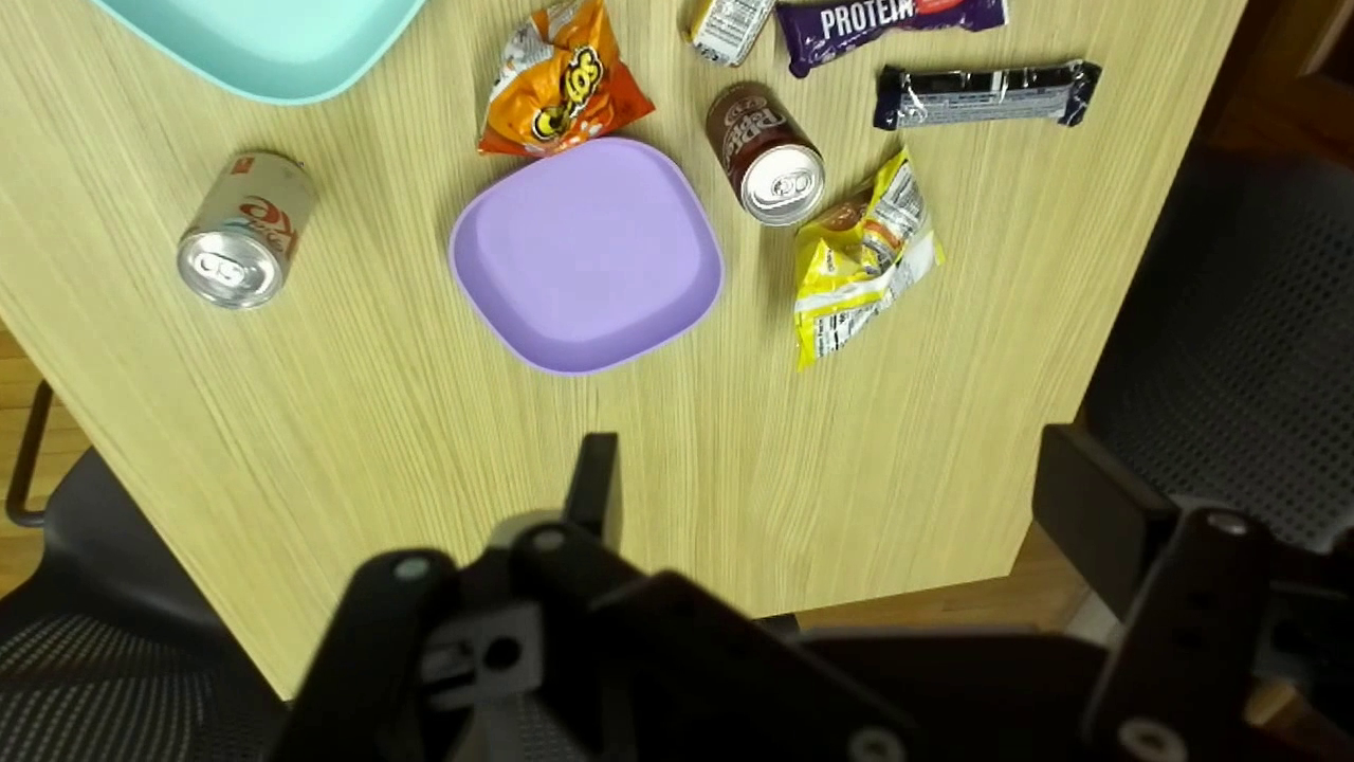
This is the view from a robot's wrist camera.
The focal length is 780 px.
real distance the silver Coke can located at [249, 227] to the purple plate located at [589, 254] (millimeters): 232
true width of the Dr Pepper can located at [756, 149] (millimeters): 52
